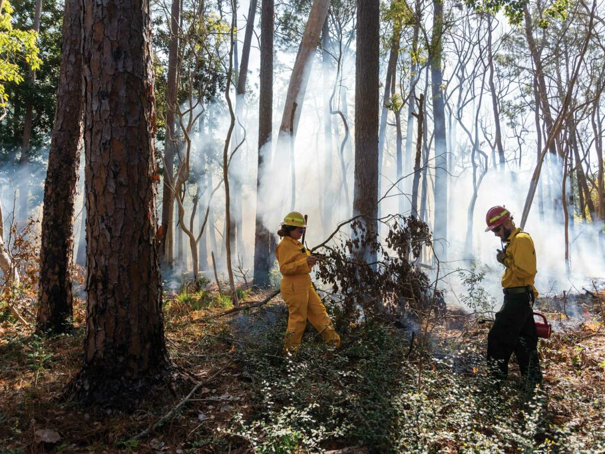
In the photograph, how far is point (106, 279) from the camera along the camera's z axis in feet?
11.8

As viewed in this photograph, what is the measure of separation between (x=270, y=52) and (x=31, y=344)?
419 inches

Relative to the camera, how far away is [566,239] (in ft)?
44.6

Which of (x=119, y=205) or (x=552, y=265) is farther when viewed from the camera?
(x=552, y=265)

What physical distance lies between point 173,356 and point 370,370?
2080mm

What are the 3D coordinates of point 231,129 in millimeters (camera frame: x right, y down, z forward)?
(-1201, -1666, 7617)

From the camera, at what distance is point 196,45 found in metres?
8.64

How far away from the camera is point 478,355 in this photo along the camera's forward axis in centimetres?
492

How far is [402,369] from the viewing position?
454cm

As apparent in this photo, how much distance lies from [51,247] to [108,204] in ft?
9.06

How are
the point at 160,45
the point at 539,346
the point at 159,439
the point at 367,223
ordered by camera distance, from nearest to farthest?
the point at 159,439
the point at 539,346
the point at 367,223
the point at 160,45

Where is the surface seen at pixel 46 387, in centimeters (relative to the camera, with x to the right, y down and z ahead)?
(-226, 142, 399)

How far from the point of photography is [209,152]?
29565 millimetres

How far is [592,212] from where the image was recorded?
2296cm

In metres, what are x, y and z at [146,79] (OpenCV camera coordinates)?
(-1.31, -1.24, 3.76)

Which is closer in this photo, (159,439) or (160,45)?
(159,439)

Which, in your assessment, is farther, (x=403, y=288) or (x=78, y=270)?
(x=78, y=270)

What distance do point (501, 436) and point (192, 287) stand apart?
26.6 feet

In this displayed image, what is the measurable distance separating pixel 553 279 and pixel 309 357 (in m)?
11.7

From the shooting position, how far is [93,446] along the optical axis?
3.17m

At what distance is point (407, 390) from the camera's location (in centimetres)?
395

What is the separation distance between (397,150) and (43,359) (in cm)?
2596

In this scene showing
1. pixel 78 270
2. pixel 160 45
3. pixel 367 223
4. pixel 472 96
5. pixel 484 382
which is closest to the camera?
pixel 484 382
